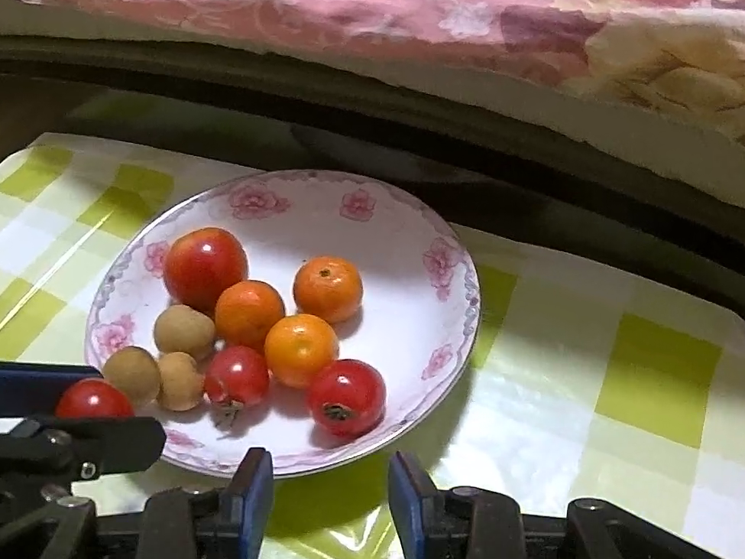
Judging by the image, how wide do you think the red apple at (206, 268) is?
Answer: 4.2 cm
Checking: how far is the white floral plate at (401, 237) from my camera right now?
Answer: 29.1 cm
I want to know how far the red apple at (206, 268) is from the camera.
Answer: 26.4 cm
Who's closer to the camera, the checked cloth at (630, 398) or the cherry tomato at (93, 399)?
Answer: the cherry tomato
